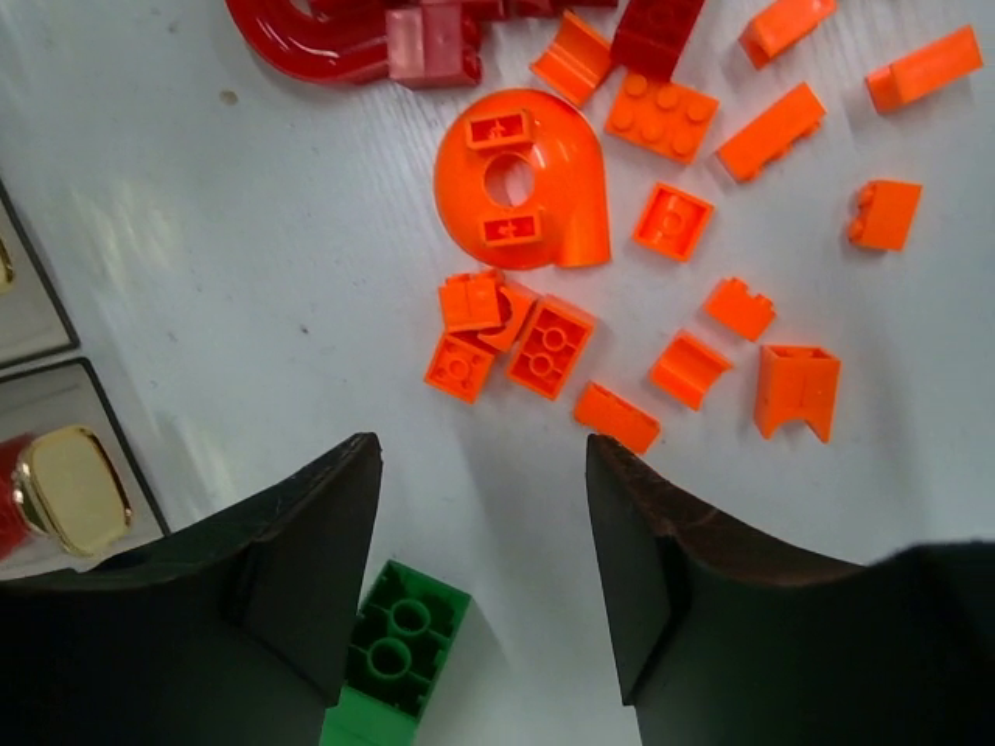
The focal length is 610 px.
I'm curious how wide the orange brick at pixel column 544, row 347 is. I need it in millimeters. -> 16 millimeters
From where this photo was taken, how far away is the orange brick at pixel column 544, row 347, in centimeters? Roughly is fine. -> 17 centimeters
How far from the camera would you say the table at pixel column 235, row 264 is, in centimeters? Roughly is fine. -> 19 centimeters
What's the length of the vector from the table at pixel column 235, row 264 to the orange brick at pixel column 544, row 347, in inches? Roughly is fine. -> 4 inches
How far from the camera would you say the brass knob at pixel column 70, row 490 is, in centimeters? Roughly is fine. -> 18 centimeters
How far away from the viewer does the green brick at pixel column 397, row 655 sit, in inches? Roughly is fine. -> 7 inches
